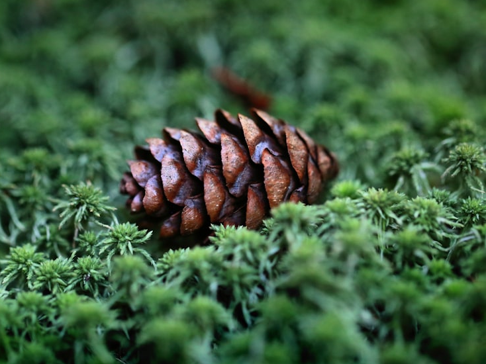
Q: I need the width of the pine cone located at (226, 172).
Options: 45mm | 25mm
A: 25mm
Q: What would the pine cone located at (226, 172) measure tip to tip?
Options: 11mm | 22mm | 47mm
A: 47mm
Q: Need depth of the pine cone located at (226, 172) from the camera.
Options: 92mm | 169mm
A: 169mm
